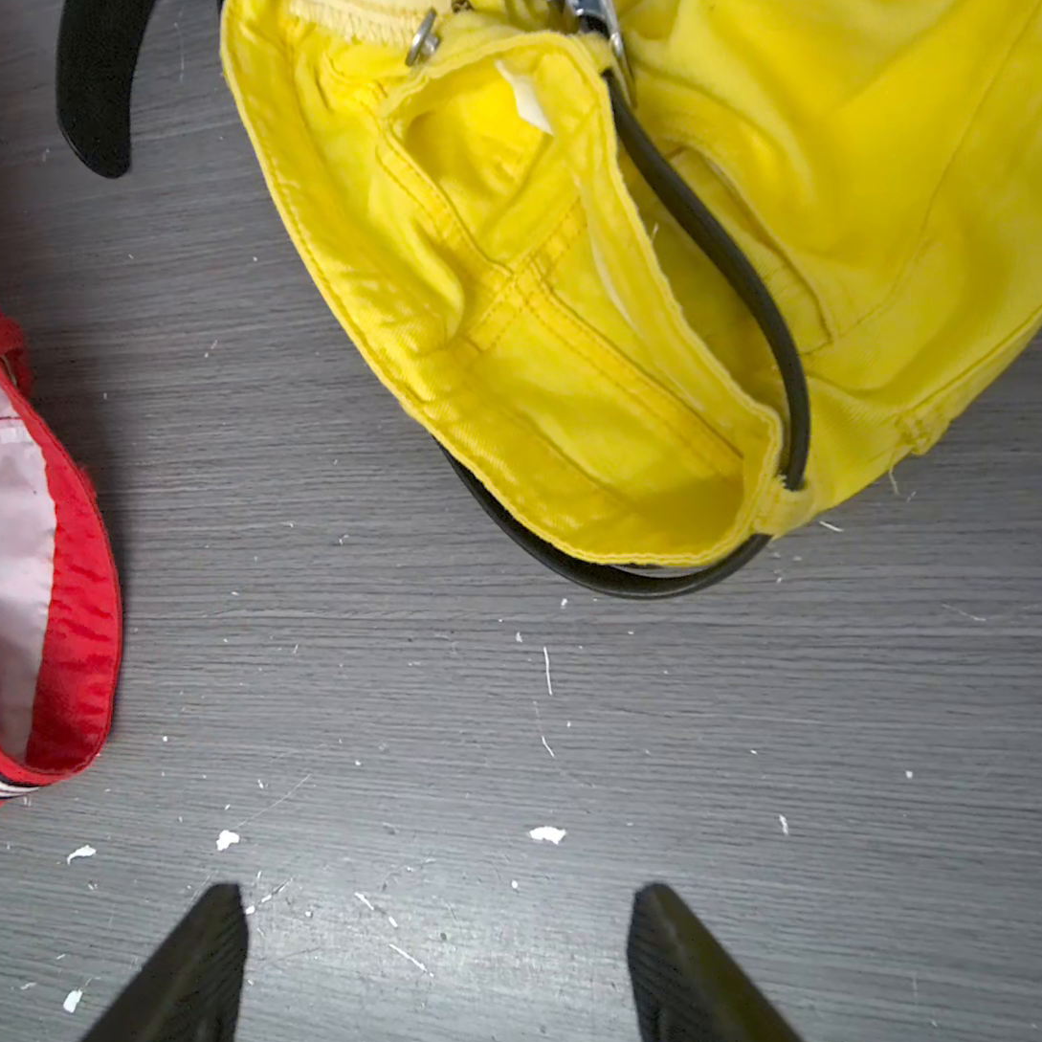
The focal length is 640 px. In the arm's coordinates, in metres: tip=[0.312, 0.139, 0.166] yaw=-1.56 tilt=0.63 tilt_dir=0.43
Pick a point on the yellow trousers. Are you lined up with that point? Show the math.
Yellow trousers: pixel (954, 169)
Going straight down, the gripper lands at: (568, 736)
Gap right in the image ≈ 0.120 m
Gap up in the image ≈ 0.165 m
Image right, in the arm's axes = (cos(yaw), sin(yaw)) = (cos(-1.56), sin(-1.56)) = (0.011, -1.000)
Image up, in the arm's axes = (-sin(yaw), cos(yaw)) = (1.000, 0.011)
Move = gap right × image right + gap up × image up = 0.120 × (0.011, -1.000) + 0.165 × (1.000, 0.011) = (0.166, -0.118) m
New position = tip + move = (0.312, 0.139) + (0.166, -0.118) = (0.478, 0.021) m
Length of the move = √(0.166² + (-0.118)²) = 0.204 m
Lined up (within 0.02 m)? 0.204 ≥ 0.02, so no
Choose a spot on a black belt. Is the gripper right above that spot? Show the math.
Black belt: pixel (729, 256)
Going straight down, the gripper lands at: (568, 736)
Gap right in the image ≈ 0.054 m
Gap up in the image ≈ 0.138 m
Image right, in the arm's axes = (cos(yaw), sin(yaw)) = (cos(-1.56), sin(-1.56)) = (0.011, -1.000)
Image up, in the arm's axes = (-sin(yaw), cos(yaw)) = (1.000, 0.011)
Move = gap right × image right + gap up × image up = 0.054 × (0.011, -1.000) + 0.138 × (1.000, 0.011) = (0.139, -0.052) m
New position = tip + move = (0.312, 0.139) + (0.139, -0.052) = (0.451, 0.087) m
Length of the move = √(0.139² + (-0.052)²) = 0.148 m
Lined up (within 0.02 m)? 0.148 ≥ 0.02, so no
